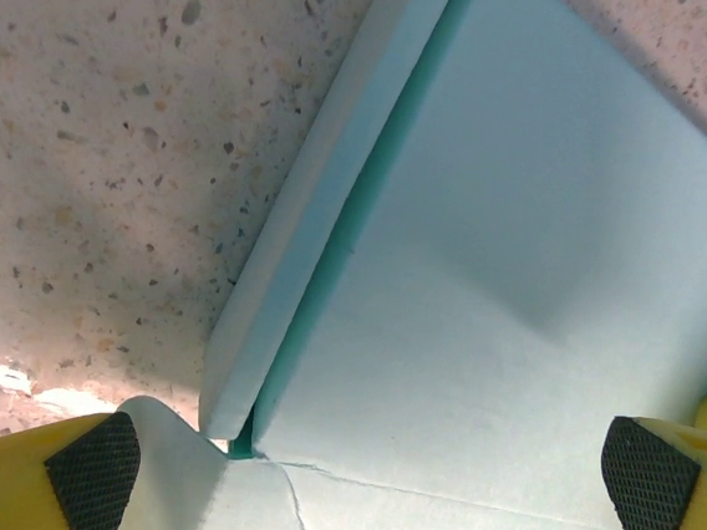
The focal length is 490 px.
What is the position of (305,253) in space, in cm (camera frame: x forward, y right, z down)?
(9.4, -0.9, -0.2)

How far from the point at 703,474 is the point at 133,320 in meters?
0.115

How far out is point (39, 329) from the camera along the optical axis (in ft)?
0.364

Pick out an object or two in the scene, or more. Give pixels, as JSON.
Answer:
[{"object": "box", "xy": [500, 276]}]

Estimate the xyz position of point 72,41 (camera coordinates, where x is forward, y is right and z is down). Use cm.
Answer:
(9.9, -5.7, -4.6)

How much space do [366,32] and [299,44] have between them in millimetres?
17

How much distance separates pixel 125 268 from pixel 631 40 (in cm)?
15.9

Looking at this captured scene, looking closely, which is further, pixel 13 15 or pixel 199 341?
pixel 199 341

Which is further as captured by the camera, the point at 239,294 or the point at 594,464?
the point at 594,464

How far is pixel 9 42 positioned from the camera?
9.5 cm

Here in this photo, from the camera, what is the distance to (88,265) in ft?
0.364

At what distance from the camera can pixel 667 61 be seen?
0.153 meters

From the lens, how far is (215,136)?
0.113 metres

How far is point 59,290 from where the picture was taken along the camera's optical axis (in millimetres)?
110

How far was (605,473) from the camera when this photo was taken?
92mm

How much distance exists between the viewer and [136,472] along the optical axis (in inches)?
3.77

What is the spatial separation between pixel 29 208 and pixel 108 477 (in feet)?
0.193

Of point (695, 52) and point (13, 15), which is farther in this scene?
point (695, 52)
